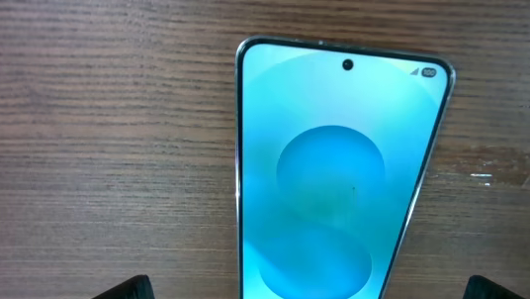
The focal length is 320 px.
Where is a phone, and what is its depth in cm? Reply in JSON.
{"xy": [341, 104], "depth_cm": 10.9}
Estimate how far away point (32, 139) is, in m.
0.121
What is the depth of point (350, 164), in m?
0.120
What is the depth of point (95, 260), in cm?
15.3
